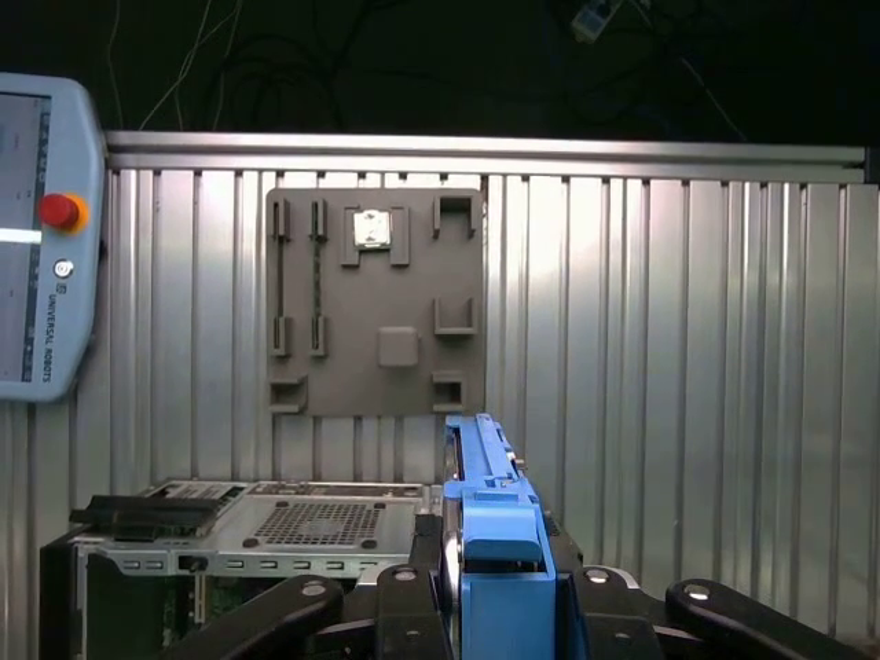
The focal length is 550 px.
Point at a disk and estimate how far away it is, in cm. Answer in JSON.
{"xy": [480, 508], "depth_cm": 13.0}
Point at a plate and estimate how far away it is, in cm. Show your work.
Position in the image: (378, 301)
Edge pixels: (376, 189), (376, 414)
Apparent size = 414 − 189 = 225 px
Actual size ≈ 21.6 cm
Depth = focal length × actual size / apparent size = 550 × 21.6 / 225 = 52.8 cm
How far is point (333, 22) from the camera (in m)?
1.324
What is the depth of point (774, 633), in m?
0.094
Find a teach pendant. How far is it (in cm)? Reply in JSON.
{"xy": [33, 234], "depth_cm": 48.9}
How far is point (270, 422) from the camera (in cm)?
53.0
